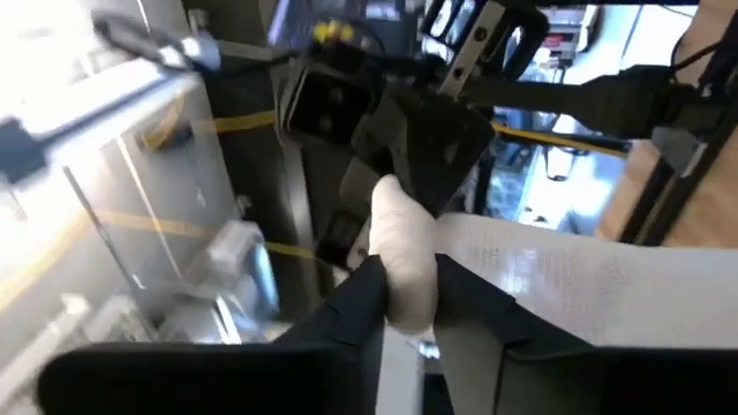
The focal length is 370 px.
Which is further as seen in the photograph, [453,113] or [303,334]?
[453,113]

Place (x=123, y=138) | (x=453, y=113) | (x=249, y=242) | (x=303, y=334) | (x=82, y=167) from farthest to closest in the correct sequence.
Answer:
1. (x=249, y=242)
2. (x=123, y=138)
3. (x=82, y=167)
4. (x=453, y=113)
5. (x=303, y=334)

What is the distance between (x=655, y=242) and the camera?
58.6cm

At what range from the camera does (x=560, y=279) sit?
0.482 ft

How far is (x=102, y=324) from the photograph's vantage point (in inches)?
95.00

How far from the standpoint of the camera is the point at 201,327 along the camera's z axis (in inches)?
126.26

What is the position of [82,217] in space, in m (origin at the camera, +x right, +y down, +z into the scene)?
(-1.958, 0.039, 2.489)

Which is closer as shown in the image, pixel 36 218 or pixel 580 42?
pixel 36 218

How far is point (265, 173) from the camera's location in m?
3.899

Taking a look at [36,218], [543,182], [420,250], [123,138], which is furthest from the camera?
[543,182]

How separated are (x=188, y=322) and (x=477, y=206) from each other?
8.461 feet

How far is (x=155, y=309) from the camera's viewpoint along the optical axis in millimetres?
3152

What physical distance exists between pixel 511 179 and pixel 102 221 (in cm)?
332.3

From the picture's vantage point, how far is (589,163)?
2.530 m

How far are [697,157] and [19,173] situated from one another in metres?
1.755

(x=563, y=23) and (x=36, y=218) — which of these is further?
(x=563, y=23)

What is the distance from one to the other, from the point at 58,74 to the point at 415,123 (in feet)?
9.349

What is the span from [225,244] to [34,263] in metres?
1.571

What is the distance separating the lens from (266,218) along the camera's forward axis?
13.734ft

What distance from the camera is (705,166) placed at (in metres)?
0.505

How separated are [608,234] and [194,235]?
357.5 centimetres

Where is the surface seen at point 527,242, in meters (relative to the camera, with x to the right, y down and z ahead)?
(0.065, 0.013, 0.156)

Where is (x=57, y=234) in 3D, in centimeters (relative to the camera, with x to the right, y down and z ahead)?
(-200.7, 14.7, 234.5)
